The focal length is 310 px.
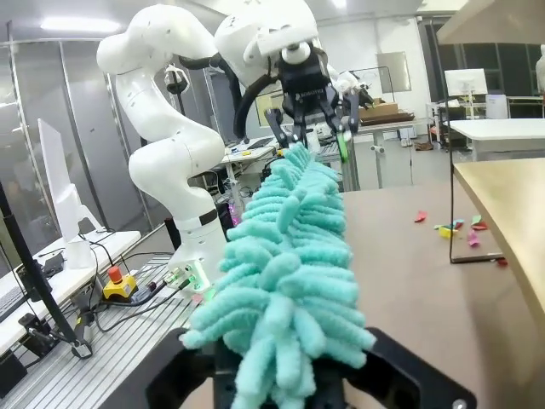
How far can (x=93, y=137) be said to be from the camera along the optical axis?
9.886ft

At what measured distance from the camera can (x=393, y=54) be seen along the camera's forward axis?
4870mm

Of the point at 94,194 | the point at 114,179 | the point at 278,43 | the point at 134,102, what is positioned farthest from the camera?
the point at 114,179

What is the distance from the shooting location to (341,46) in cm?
506.1

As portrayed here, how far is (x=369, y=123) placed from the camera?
6.635 ft

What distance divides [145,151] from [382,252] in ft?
1.715

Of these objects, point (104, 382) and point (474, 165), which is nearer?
point (474, 165)

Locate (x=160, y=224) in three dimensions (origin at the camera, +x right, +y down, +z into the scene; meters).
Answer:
(-1.582, 0.180, 4.120)

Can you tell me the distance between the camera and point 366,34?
4.835 metres

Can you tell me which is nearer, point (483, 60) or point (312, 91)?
point (312, 91)

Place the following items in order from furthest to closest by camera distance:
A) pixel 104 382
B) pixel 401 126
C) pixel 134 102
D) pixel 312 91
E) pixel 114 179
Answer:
1. pixel 114 179
2. pixel 401 126
3. pixel 134 102
4. pixel 104 382
5. pixel 312 91

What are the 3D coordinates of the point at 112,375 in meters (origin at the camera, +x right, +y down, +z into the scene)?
(-0.330, 0.337, 0.509)

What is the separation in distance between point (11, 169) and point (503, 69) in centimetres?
749.4

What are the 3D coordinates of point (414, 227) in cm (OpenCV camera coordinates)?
(28.1, 3.2, 56.8)

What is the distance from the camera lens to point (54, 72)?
236.7cm

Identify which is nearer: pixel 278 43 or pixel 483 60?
pixel 278 43

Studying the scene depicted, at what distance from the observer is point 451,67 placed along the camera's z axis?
461.2cm

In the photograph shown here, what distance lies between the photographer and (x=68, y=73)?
2542 mm

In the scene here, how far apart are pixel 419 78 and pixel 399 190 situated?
17.581 feet

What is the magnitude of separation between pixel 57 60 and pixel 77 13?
538mm

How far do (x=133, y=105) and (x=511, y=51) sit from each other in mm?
6576

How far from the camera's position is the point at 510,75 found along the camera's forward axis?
4227 mm

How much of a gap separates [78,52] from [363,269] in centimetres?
364.6
